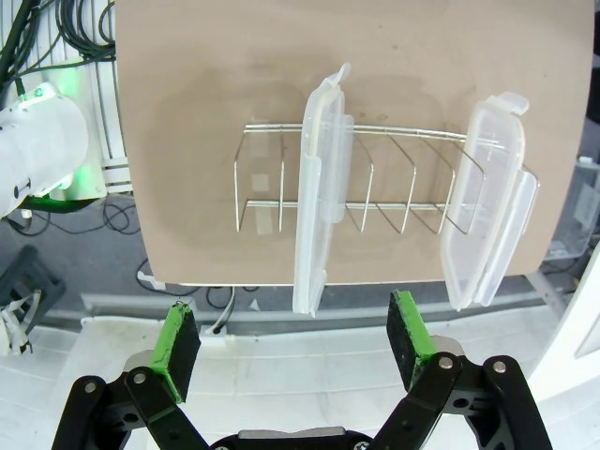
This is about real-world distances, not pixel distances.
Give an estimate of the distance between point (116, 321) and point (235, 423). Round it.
Around 90 centimetres.
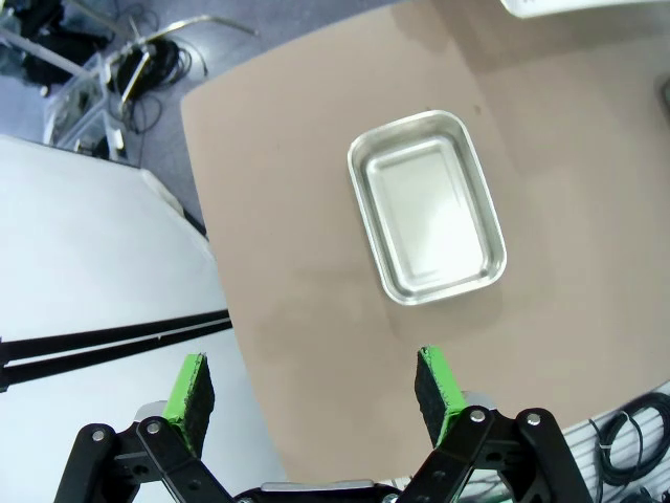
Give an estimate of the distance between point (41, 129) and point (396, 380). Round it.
Around 240 centimetres.
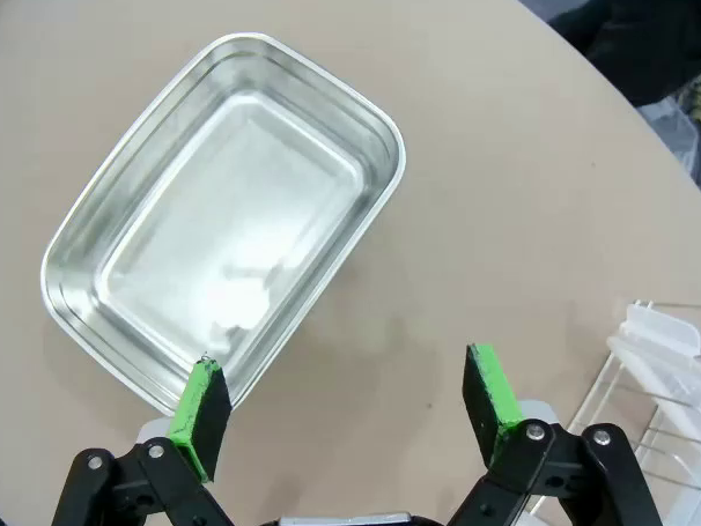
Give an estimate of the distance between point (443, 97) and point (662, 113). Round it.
Around 179 centimetres.
